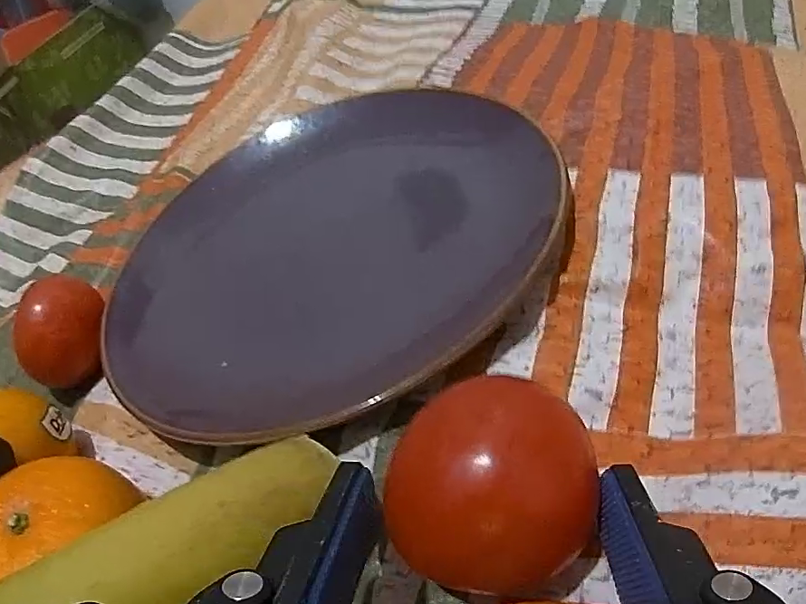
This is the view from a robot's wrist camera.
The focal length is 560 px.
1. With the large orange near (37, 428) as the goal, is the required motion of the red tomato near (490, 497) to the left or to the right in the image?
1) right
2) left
2
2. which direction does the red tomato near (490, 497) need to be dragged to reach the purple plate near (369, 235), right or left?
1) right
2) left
2
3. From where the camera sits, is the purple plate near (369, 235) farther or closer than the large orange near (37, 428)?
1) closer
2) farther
2
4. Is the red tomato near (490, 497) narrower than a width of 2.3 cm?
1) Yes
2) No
2
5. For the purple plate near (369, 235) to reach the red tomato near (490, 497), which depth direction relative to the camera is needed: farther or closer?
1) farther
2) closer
2
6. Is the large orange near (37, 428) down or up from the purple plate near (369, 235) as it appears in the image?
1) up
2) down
2
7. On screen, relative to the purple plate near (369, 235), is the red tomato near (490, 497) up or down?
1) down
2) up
1
